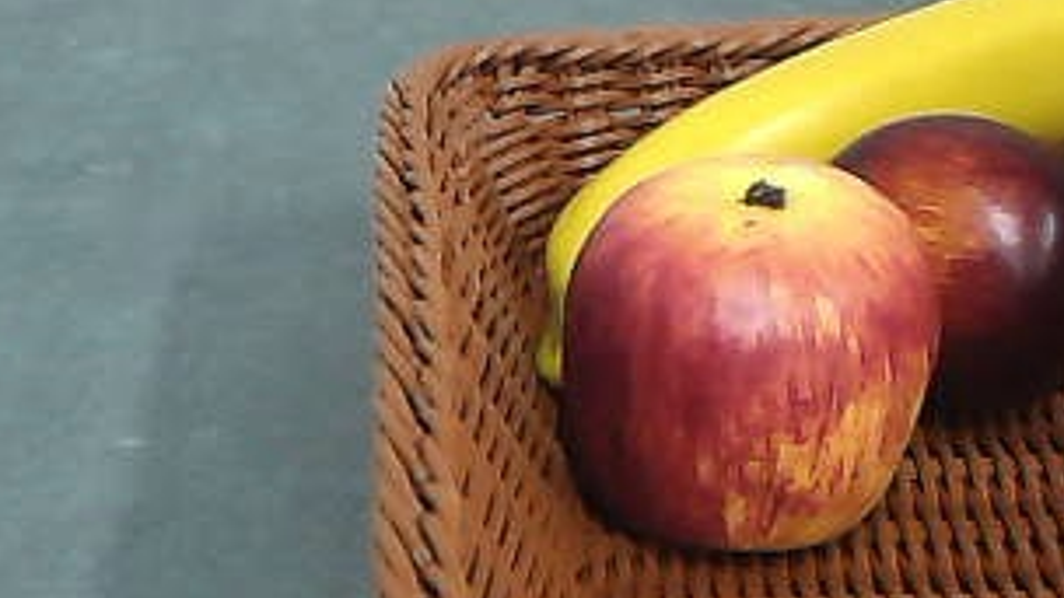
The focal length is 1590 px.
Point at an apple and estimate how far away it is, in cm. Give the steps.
Position in the image: (750, 319)
Edge pixels: (741, 551), (757, 159)
Size in the image = √((757 − 741)² + (551 − 159)²) = 392 px
Actual size ≈ 7.3 cm
Distance = focal length × actual size ÷ size in the image = 1590 × 7.3 ÷ 392 = 29.6 cm
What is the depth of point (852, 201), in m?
0.29
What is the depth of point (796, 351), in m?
0.28
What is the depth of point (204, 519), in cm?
34.7
